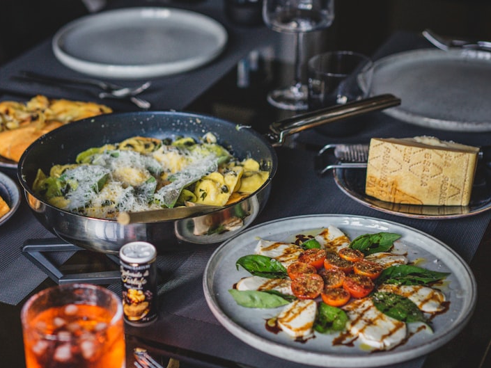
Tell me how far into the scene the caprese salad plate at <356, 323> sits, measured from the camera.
97.6 cm
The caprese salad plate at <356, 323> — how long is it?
25.5 cm
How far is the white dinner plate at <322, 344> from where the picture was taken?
96.4 cm
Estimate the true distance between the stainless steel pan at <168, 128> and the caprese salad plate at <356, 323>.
41.2 cm
